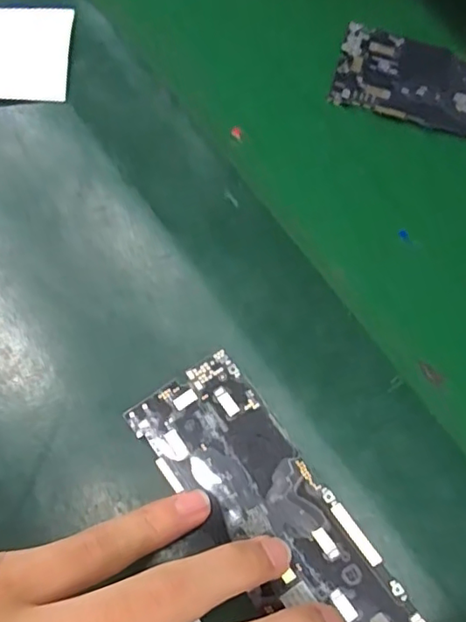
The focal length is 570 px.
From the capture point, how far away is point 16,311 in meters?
0.225

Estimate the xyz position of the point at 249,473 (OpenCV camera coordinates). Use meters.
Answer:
(0.006, 0.059, 0.199)

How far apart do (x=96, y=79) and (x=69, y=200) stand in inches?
2.24

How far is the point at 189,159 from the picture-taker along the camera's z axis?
0.828ft

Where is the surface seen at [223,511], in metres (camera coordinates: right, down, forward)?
(-0.003, 0.071, 0.194)

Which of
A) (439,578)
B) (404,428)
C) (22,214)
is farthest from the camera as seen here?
(22,214)

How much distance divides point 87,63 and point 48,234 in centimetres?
8.0

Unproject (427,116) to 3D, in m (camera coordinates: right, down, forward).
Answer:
(0.086, -0.083, 0.278)

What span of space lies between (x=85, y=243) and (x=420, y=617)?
0.187 meters

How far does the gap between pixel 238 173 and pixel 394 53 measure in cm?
10.0

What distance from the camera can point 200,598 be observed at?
0.494 ft

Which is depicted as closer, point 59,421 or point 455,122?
point 59,421

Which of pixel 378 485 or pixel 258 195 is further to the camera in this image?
pixel 258 195

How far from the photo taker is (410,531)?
0.636 ft

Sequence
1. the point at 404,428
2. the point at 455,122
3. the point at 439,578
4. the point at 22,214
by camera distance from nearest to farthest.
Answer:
the point at 439,578, the point at 404,428, the point at 22,214, the point at 455,122

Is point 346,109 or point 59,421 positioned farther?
point 346,109

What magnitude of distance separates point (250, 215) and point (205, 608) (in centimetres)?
15.2

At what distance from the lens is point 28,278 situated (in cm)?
23.2

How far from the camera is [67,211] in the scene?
24.5 cm

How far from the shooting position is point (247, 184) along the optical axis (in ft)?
0.813

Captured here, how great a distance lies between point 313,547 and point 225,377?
68 mm

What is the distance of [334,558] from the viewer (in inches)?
7.42

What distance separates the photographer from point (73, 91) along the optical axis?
261 millimetres
